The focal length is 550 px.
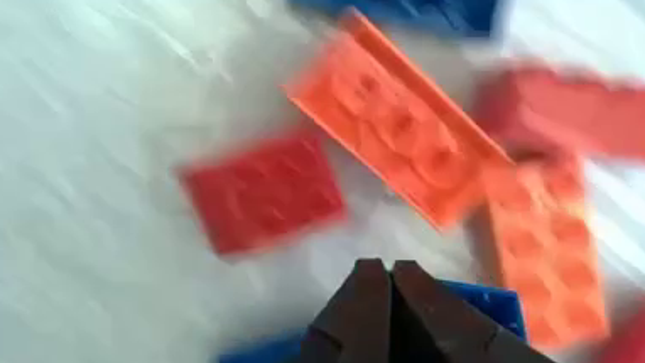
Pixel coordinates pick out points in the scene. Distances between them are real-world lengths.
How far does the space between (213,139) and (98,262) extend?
0.058 meters

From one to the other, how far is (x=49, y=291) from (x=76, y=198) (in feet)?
0.112

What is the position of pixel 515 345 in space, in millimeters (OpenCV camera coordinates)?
(25, 21, 70)

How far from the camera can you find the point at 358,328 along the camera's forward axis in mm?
75

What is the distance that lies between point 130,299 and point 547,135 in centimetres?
14.6

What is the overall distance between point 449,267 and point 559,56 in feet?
0.268

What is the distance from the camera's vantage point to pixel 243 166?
0.166 metres

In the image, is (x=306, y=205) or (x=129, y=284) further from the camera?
(x=129, y=284)

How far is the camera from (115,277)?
188mm

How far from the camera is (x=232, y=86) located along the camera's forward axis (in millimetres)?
180

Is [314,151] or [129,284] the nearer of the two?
[314,151]

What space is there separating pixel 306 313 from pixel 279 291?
1.3 centimetres

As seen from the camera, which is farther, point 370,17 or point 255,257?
point 255,257

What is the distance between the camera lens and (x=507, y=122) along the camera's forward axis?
0.162 metres

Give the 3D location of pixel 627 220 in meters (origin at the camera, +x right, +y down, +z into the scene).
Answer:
(0.111, 0.014, 0.200)

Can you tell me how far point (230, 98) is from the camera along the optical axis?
181mm

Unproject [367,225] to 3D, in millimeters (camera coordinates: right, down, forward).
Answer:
(16, 15, 192)

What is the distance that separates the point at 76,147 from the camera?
0.590 feet

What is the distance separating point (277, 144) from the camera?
164 mm

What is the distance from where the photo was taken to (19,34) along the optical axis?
17.3 centimetres

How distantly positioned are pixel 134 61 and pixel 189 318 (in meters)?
0.089
